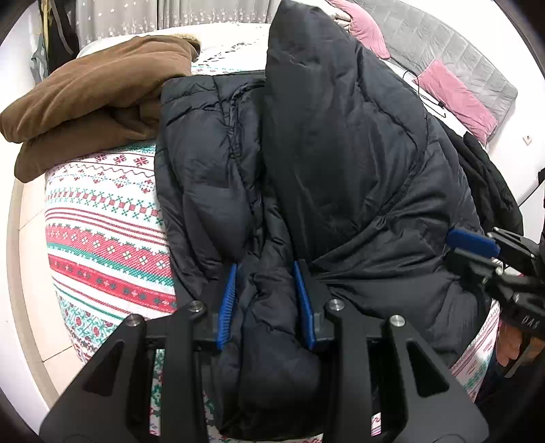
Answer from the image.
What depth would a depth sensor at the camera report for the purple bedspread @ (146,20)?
This photo doesn't show any purple bedspread.
